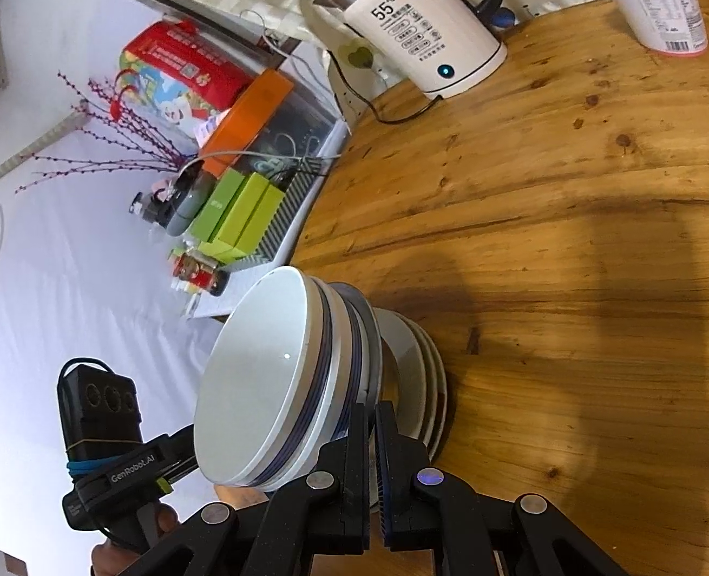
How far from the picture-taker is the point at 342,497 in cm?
7.0

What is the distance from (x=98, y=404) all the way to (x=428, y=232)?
1.001 feet

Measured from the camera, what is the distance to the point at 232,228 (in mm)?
571

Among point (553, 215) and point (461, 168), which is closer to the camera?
point (553, 215)

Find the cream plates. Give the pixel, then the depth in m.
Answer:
[424, 368], 0.177 m

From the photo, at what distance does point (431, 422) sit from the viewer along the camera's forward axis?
0.16m

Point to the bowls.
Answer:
(274, 385)

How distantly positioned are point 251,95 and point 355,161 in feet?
0.97

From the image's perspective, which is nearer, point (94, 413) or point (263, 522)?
point (263, 522)

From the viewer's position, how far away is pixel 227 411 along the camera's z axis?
0.536 ft

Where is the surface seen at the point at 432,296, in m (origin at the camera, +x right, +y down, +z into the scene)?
(0.058, 0.006, 0.244)

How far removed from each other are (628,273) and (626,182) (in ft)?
0.23

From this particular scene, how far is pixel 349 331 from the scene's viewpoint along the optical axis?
0.440ft

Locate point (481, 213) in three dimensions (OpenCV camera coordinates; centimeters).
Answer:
(9.9, -6.1, 24.4)

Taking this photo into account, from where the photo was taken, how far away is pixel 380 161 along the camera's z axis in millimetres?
427

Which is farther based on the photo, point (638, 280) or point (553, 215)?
point (553, 215)

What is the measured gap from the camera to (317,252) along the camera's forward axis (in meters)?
0.44

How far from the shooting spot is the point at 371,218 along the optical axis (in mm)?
371

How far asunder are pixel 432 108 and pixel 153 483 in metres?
0.49
